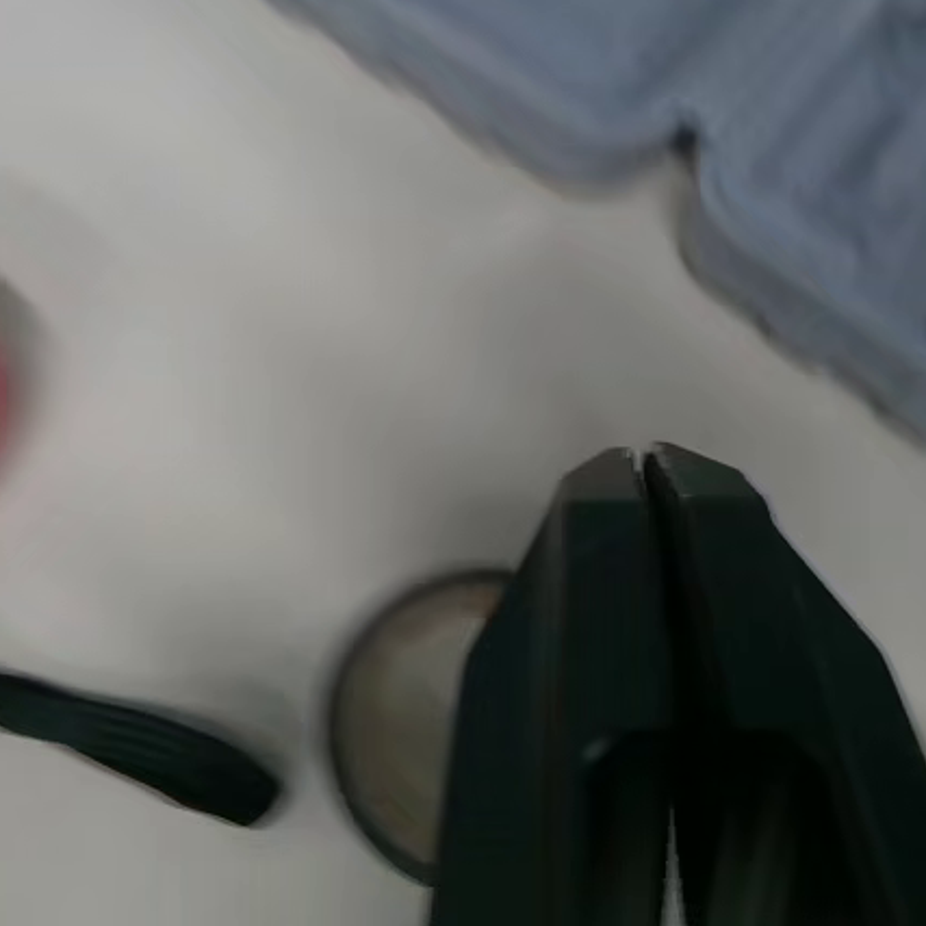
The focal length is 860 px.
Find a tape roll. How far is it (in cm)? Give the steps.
Position in the image: (397, 725)
Endpoints: (367, 838), (434, 576)
Size in pixels = sqrt((434 - 367)^2 + (838 - 576)^2) = 270 px
Physical size ≈ 3.6 cm
Depth = focal length * physical size / size in pixels = 860 * 3.6 / 270 = 11.5 cm
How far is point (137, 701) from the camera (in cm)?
11.5
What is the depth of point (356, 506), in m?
0.132
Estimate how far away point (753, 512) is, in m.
0.075
